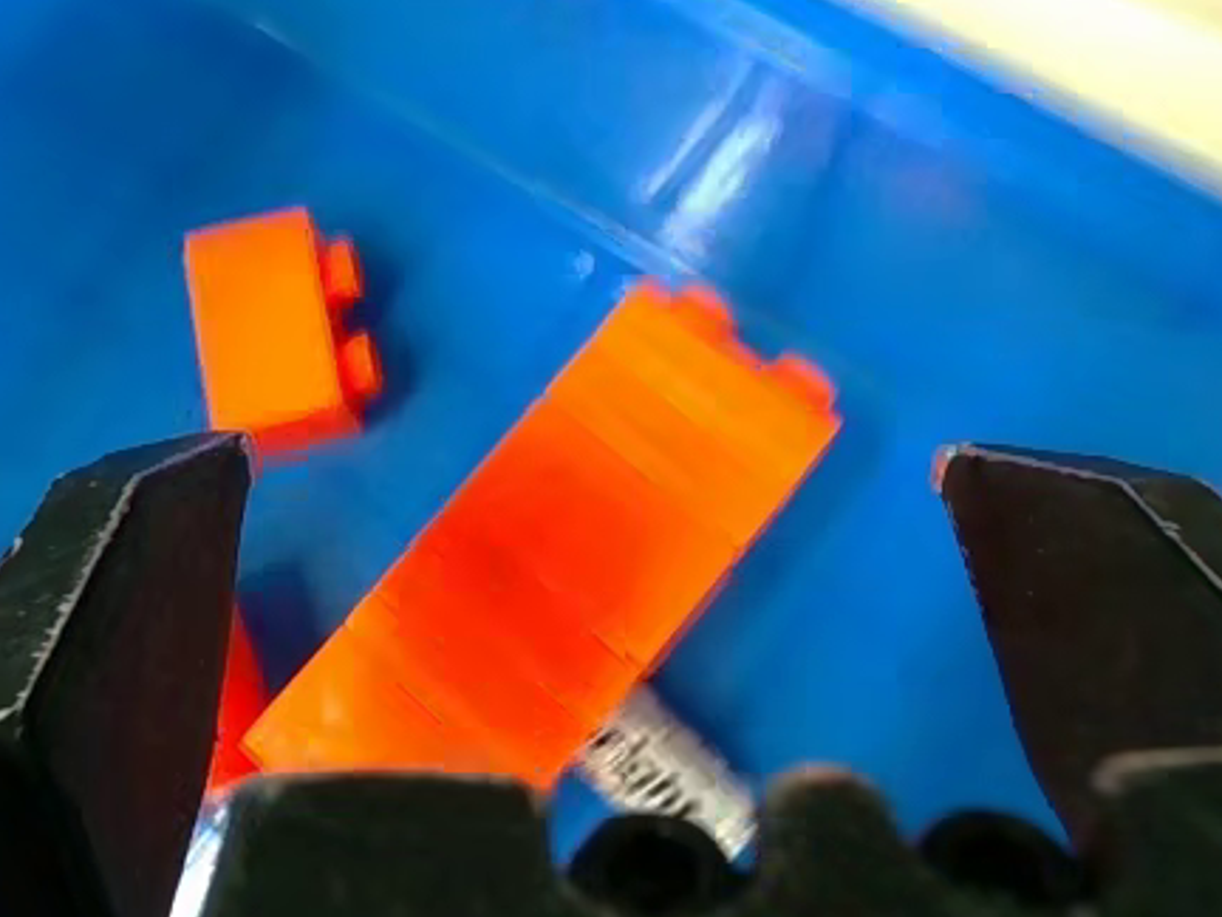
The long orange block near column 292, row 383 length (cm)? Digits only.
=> 3.3
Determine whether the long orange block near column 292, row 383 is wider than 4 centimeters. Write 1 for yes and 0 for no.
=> 0
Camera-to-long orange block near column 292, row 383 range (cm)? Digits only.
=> 15.4
